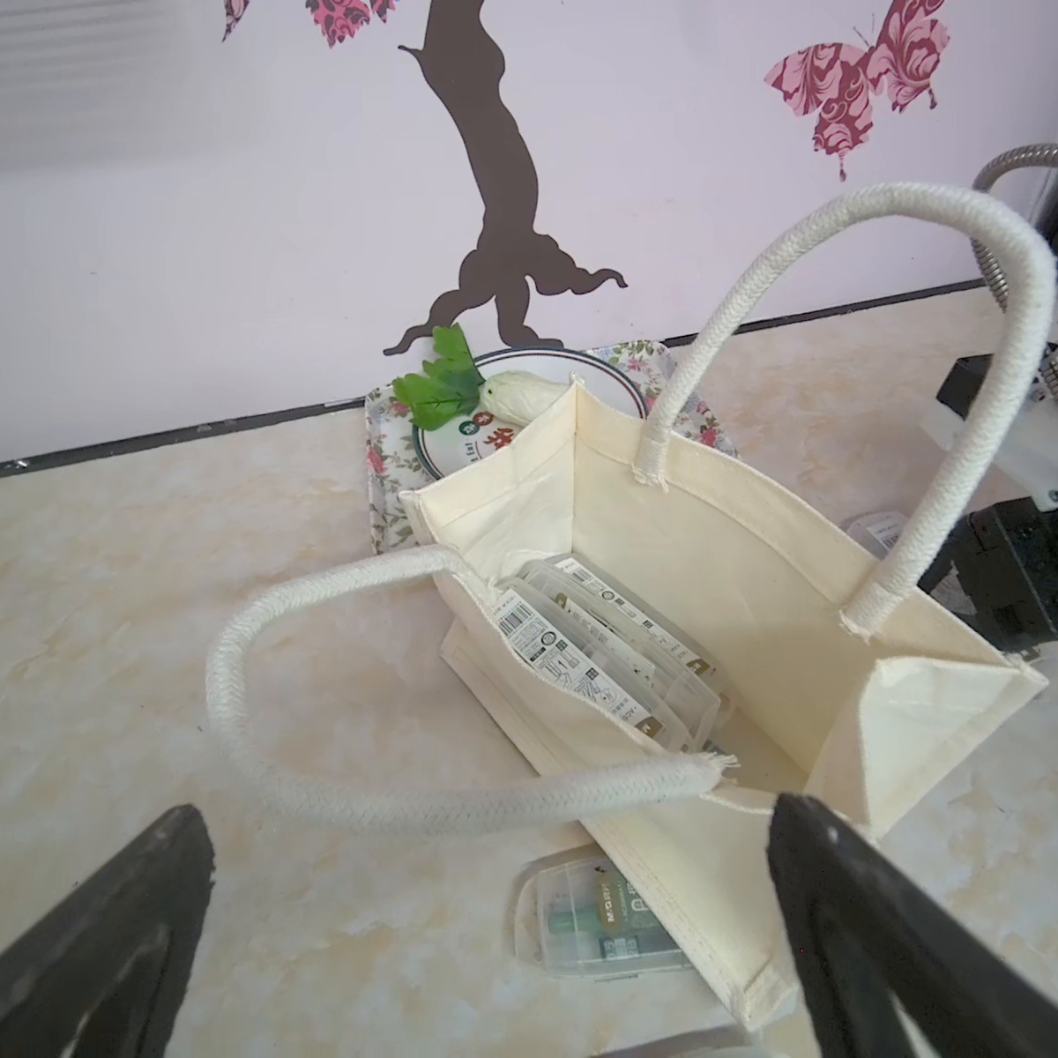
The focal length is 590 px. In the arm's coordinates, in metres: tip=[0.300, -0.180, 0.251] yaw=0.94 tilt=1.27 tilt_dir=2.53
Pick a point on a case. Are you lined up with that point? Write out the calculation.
Case: pixel (599, 924)
Going straight down, the gripper lands at: (516, 1042)
Error right in the picture ≈ 0.042 m
Error up in the picture ≈ 0.038 m
Picture right, in the arm's axes = (cos(yaw), sin(yaw)) = (cos(0.94), sin(0.94)) = (0.590, 0.808)
Picture up, in the arm's axes = (-sin(yaw), cos(yaw)) = (-0.808, 0.590)
Move = error right · picture right + error up · picture up = 0.042 · (0.590, 0.808) + 0.038 · (-0.808, 0.590) = (-0.006, 0.056) m
Target = tip + move = (0.300, -0.180) + (-0.006, 0.056) = (0.294, -0.124) m
Distance to move = √((-0.006)² + 0.056²) = 0.056 m
Lined up (within 0.02 m)? 0.056 ≥ 0.02, so no
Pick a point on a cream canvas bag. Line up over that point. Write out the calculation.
Cream canvas bag: pixel (726, 567)
Going straight down, the gripper lands at: (516, 1042)
Error right in the picture ≈ 0.119 m
Error up in the picture ≈ 0.166 m
Picture right, in the arm's axes = (cos(yaw), sin(yaw)) = (cos(0.94), sin(0.94)) = (0.590, 0.808)
Picture up, in the arm's axes = (-sin(yaw), cos(yaw)) = (-0.808, 0.590)
Move = error right · picture right + error up · picture up = 0.119 · (0.590, 0.808) + 0.166 · (-0.808, 0.590) = (-0.064, 0.194) m
Target = tip + move = (0.300, -0.180) + (-0.064, 0.194) = (0.236, 0.014) m
Distance to move = √((-0.064)² + 0.194²) = 0.204 m
Already lined up (within 0.02 m)? 0.204 ≥ 0.02, so no
